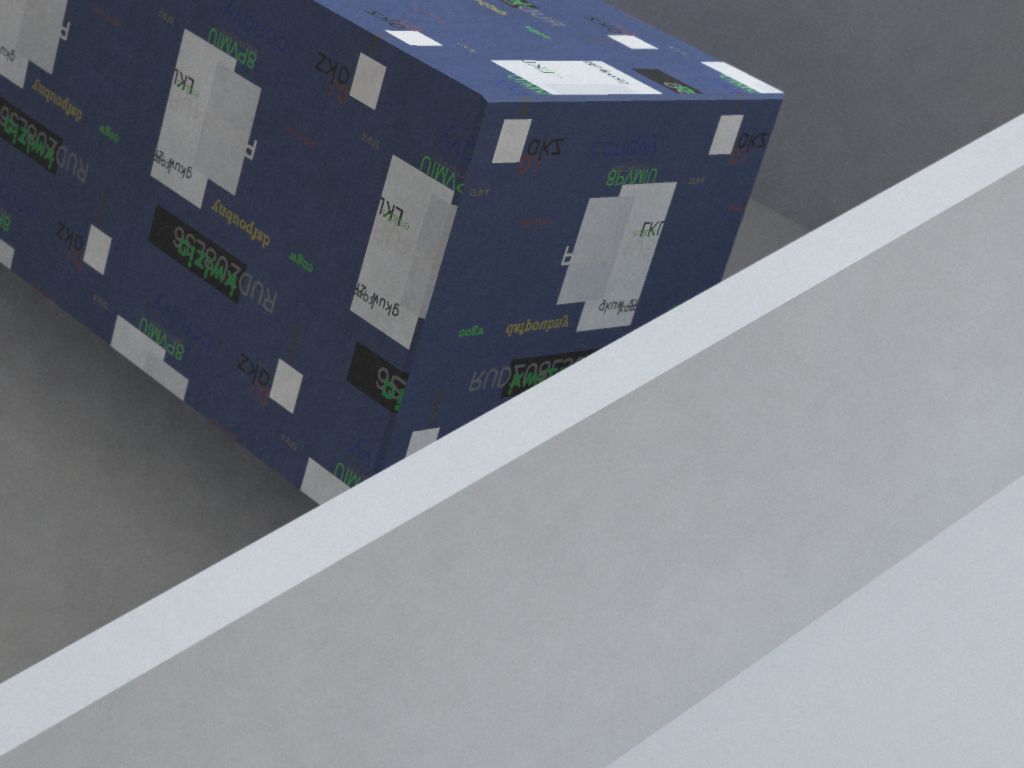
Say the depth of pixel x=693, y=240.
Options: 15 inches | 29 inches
15 inches

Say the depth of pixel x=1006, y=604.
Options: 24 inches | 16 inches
16 inches

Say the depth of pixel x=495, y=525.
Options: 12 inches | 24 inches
12 inches

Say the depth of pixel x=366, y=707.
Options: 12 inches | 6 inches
12 inches

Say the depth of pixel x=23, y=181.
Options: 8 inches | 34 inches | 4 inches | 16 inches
16 inches

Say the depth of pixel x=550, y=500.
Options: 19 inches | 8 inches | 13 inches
13 inches

